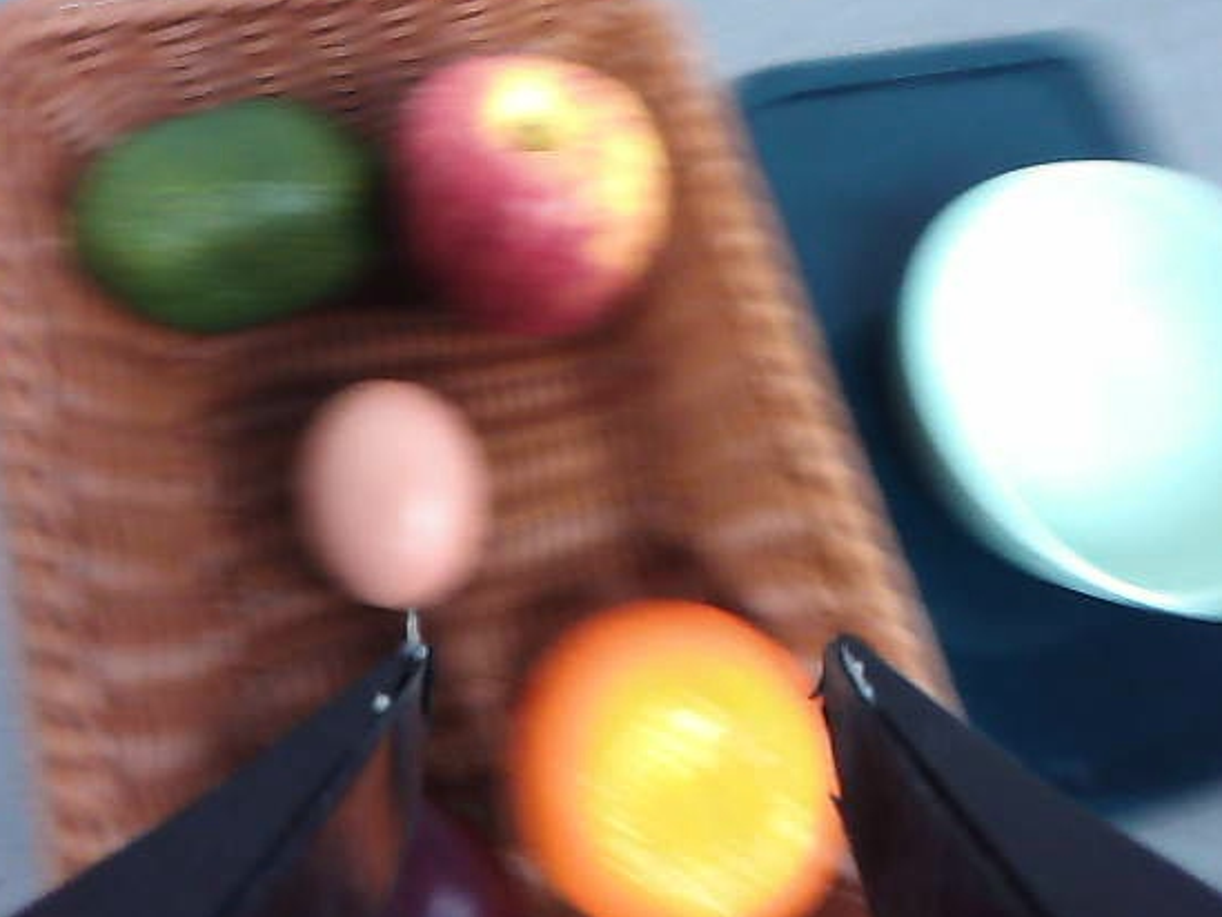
Mirror the photo across its vertical centre line. From the red-yellow apple, which way is the green fruit at (223,219) now, left or right?

right

Dragging the mouse pointer from the orange at (668,757) to the green fruit at (223,219) in this image, which way would it move, left or right?

left

Suppose the picture is spun 180°: on which side of the egg at (392,475) does the orange at (668,757) land, left or right?

left

If the photo were flipped upside down, which of the orange at (668,757) or the red-yellow apple would end up nearer the top edge?

the orange

After turning this image 90 degrees to the left, is the egg at (392,475) in the bottom or top half?

bottom

